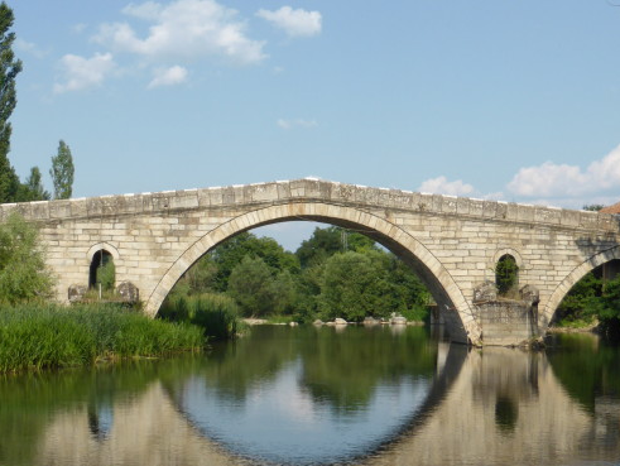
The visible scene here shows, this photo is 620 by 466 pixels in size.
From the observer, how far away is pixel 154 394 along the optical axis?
1585 centimetres

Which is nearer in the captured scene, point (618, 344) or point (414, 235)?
point (414, 235)

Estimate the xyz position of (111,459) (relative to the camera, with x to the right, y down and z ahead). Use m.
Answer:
(-1.95, 2.23, 10.23)

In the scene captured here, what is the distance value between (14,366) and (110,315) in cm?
352

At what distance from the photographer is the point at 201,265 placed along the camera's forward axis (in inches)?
1956

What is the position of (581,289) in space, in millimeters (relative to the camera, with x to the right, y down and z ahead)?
(10759, 2258, 41363)

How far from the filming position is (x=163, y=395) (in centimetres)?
1577

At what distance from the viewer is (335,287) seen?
4899cm

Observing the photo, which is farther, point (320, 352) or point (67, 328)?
point (320, 352)

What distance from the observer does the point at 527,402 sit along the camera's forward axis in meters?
15.7

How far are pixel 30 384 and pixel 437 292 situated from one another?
1427 cm

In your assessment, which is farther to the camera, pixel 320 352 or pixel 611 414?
pixel 320 352

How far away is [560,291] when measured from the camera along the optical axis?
2736 centimetres

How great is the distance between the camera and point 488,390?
685 inches

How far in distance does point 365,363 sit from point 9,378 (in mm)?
9357

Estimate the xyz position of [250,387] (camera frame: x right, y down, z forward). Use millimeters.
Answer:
(-1025, 2660, 17936)

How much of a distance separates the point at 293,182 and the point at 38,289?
6.52m

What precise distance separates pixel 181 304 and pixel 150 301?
5.41 m

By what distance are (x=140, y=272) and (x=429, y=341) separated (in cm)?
1207

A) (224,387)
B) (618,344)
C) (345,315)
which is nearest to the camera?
(224,387)

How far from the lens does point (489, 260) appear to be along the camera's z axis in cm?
2685

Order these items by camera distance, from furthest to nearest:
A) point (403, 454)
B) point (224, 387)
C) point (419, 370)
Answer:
point (419, 370)
point (224, 387)
point (403, 454)

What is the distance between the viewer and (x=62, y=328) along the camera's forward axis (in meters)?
19.8
